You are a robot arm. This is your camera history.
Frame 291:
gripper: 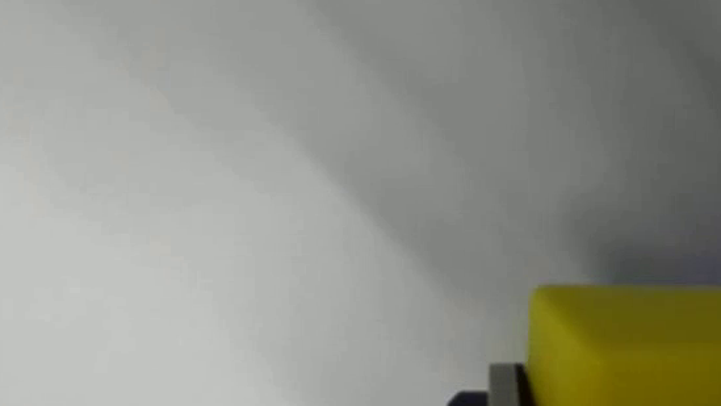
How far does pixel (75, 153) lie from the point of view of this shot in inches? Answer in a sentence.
In this image, the depth of pixel (75, 153) is roughly 8.2 inches.
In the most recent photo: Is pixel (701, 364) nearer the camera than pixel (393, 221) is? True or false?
True
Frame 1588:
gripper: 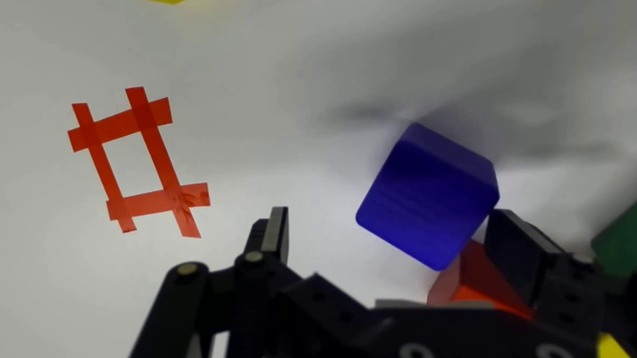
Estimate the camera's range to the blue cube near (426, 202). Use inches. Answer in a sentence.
The picture puts the blue cube near (426, 202) at a depth of 6.5 inches.
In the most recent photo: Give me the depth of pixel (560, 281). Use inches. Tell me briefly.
The distance between the lens and pixel (560, 281) is 3.9 inches.
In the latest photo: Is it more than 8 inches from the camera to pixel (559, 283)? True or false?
False
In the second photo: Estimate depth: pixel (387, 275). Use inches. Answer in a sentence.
Seen from the camera, pixel (387, 275) lies at a depth of 9.5 inches.
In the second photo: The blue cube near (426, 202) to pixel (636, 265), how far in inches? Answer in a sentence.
The real-world distance between the blue cube near (426, 202) and pixel (636, 265) is approximately 3.5 inches.
